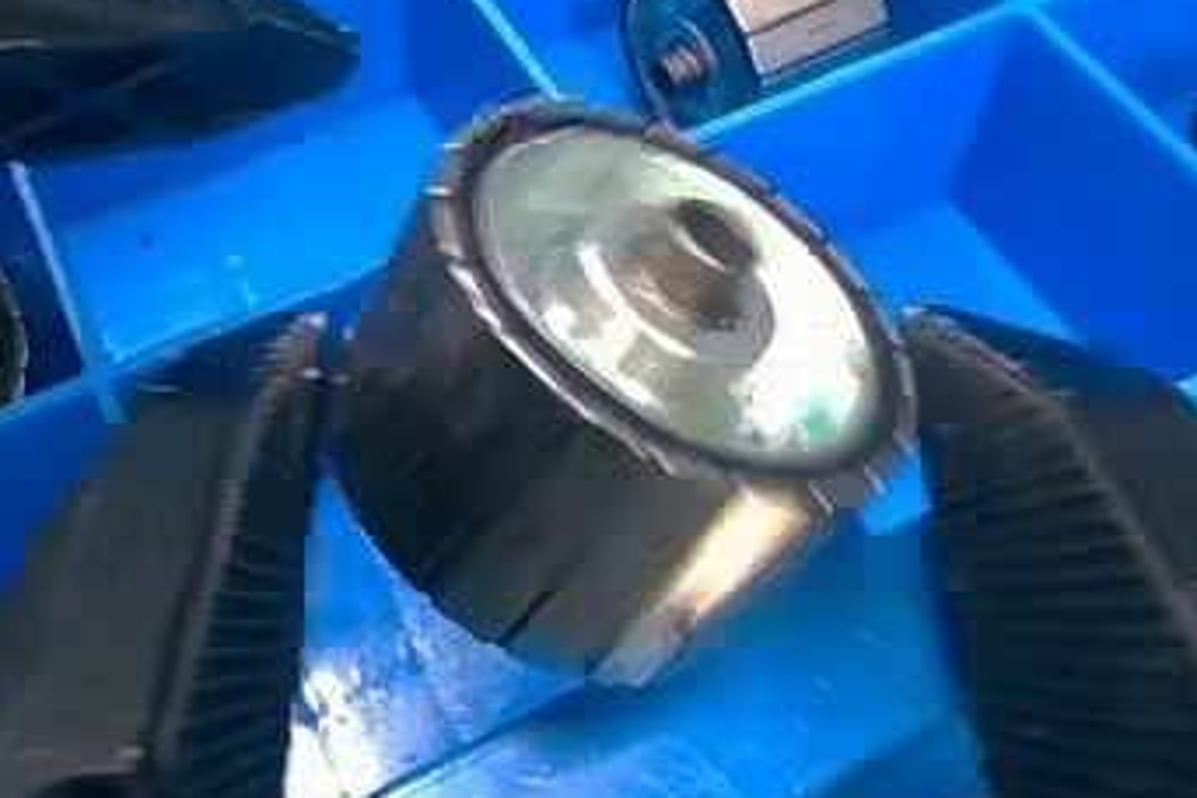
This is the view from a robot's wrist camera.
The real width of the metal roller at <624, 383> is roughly 4 centimeters.
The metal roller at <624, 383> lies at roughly 8 centimeters from the camera.
